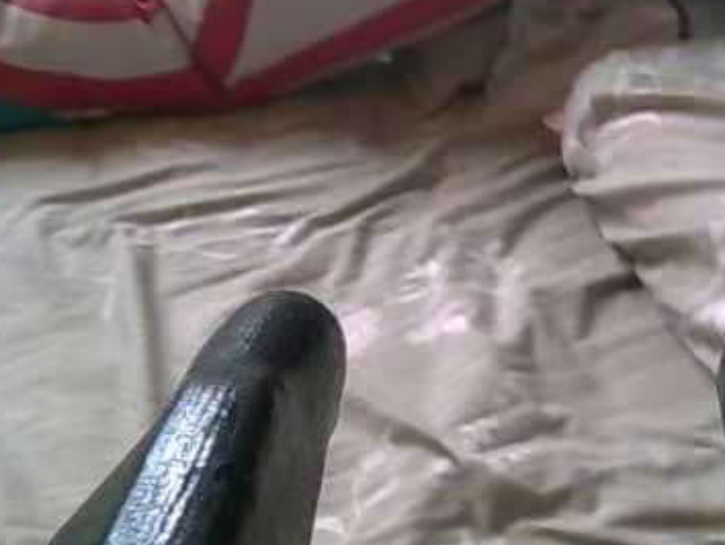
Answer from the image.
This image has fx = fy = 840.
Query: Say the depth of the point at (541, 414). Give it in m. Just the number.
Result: 0.501
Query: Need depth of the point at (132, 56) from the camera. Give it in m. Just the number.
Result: 0.899
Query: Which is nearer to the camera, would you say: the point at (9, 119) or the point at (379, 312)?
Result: point at (379, 312)
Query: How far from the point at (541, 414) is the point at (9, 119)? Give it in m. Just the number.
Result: 0.714
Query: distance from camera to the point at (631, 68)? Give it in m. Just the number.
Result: 0.675
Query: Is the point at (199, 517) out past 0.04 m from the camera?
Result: Yes
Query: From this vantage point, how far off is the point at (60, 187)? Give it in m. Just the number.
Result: 0.853
